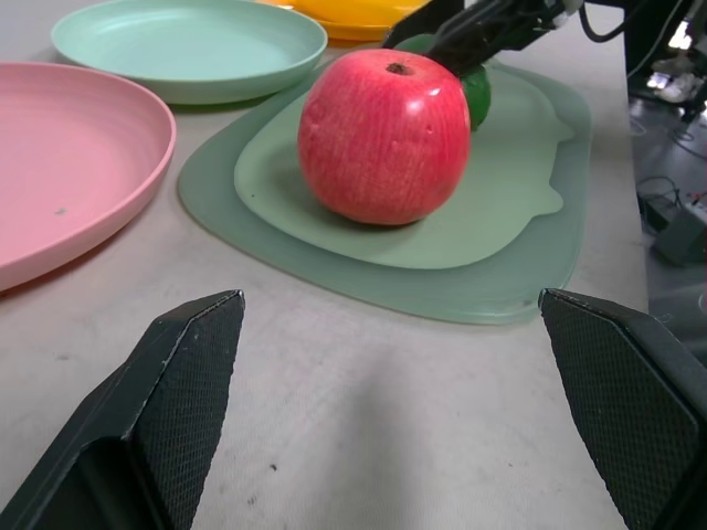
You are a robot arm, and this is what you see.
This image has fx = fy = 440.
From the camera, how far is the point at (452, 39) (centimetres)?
~22.8 centimetres
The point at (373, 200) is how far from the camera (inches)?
~7.0 inches
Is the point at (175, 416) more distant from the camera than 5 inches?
no
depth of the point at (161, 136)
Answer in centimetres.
~22.0 centimetres
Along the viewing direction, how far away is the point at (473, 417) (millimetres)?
~145 millimetres
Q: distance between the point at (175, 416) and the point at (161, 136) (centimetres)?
~19.1 centimetres
